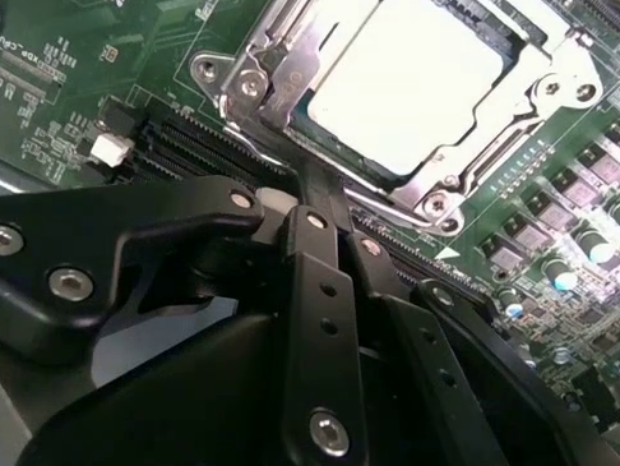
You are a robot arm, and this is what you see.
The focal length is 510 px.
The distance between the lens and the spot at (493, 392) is ten centimetres.
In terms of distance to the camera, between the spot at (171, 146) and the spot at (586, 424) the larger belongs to the spot at (171, 146).
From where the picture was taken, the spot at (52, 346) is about seven centimetres away.
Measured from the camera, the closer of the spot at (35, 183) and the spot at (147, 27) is the spot at (147, 27).
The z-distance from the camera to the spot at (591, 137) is sixteen centimetres.
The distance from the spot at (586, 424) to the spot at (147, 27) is fourteen centimetres.
